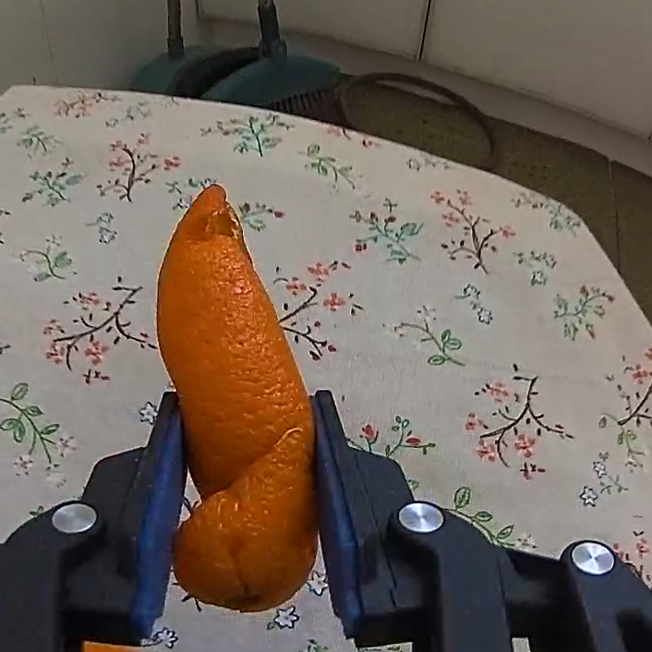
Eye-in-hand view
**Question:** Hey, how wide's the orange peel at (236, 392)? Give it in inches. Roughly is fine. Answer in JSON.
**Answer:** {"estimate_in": 1}

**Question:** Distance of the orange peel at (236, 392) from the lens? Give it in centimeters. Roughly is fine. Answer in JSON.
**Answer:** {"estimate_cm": 11}

